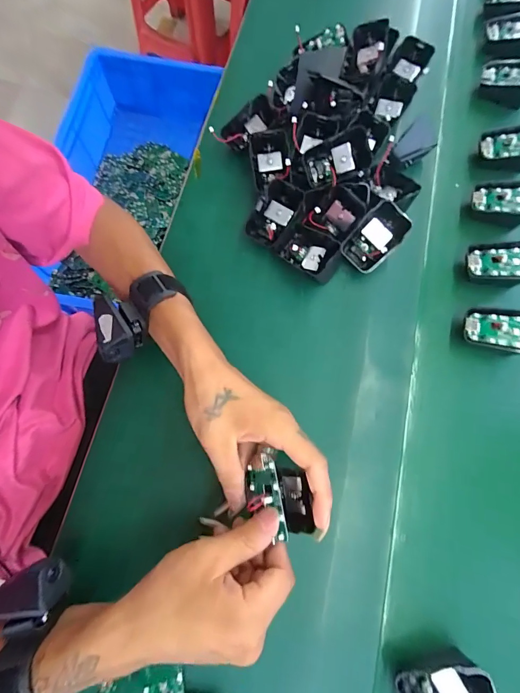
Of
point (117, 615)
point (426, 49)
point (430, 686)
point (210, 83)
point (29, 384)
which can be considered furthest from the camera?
point (210, 83)

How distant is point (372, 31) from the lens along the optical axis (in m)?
0.399

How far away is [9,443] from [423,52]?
2.213 ft

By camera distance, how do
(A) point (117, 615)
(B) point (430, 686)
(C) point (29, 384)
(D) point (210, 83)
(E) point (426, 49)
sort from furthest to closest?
1. (D) point (210, 83)
2. (E) point (426, 49)
3. (C) point (29, 384)
4. (B) point (430, 686)
5. (A) point (117, 615)

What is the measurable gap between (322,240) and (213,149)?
0.609 ft

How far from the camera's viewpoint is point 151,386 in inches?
14.14

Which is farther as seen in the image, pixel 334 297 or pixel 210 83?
pixel 210 83

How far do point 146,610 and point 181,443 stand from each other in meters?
0.158

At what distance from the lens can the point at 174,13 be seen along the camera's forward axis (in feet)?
4.794

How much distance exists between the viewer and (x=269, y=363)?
366mm

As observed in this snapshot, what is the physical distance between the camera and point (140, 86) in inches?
33.59

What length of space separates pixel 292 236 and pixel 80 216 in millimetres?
211

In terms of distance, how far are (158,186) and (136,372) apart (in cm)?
64.4

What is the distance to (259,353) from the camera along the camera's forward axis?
0.368 metres

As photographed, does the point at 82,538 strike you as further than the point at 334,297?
No

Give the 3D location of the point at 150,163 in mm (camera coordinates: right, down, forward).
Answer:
(-277, -464, 844)

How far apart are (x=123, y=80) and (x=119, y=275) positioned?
82.8cm

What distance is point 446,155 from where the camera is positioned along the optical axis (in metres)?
0.470

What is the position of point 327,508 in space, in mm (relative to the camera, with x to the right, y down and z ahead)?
(46, 110, 226)

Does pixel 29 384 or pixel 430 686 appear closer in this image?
pixel 430 686

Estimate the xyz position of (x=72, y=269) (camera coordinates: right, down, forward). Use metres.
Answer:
(-0.417, -0.170, 0.739)

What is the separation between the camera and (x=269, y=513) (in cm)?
25.2

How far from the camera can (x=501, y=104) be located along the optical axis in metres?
0.454
